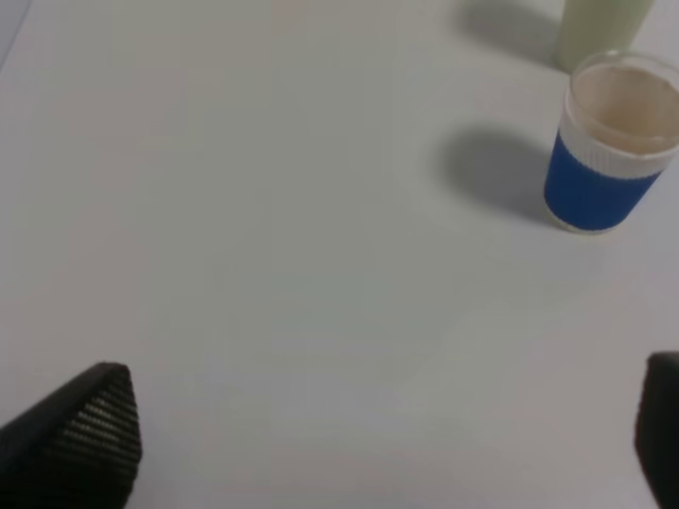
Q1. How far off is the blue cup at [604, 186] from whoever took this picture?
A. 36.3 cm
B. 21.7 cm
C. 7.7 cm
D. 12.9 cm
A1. A.

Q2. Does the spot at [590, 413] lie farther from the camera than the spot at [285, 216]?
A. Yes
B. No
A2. B.

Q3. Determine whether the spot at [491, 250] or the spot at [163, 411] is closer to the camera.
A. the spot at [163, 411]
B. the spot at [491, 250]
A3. A.

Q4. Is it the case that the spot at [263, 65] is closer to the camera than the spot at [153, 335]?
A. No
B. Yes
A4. A.

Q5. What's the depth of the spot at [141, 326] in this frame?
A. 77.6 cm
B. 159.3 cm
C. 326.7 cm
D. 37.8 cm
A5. D.

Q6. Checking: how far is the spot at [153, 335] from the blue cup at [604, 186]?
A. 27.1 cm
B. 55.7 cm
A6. A.

